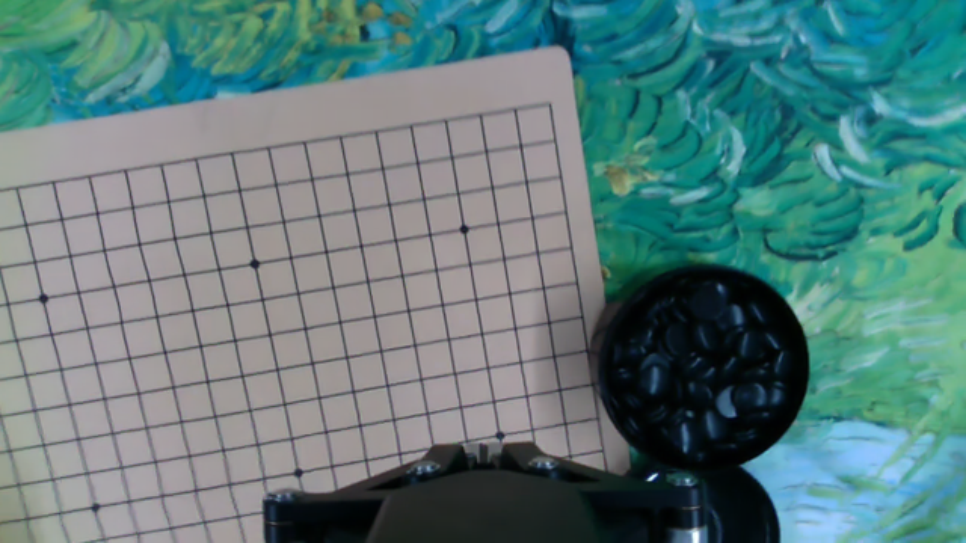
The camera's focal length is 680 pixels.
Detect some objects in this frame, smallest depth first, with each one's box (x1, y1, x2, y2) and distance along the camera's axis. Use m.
- black go stone: [735, 330, 765, 362], 0.424 m
- black go stone: [773, 351, 794, 380], 0.424 m
- black go stone: [720, 356, 743, 383], 0.425 m
- black go stone: [693, 323, 721, 353], 0.425 m
- black go stone: [688, 282, 729, 321], 0.426 m
- black go stone: [664, 323, 691, 356], 0.426 m
- black round bowl: [599, 265, 809, 471], 0.426 m
- black go stone: [732, 383, 768, 416], 0.427 m
- black go stone: [718, 305, 747, 329], 0.427 m
- black go stone: [638, 364, 672, 398], 0.428 m
- black go stone: [687, 382, 714, 407], 0.429 m
- black go stone: [700, 409, 729, 442], 0.432 m
- black go stone: [669, 418, 705, 457], 0.433 m
- beige go board: [0, 50, 626, 543], 0.443 m

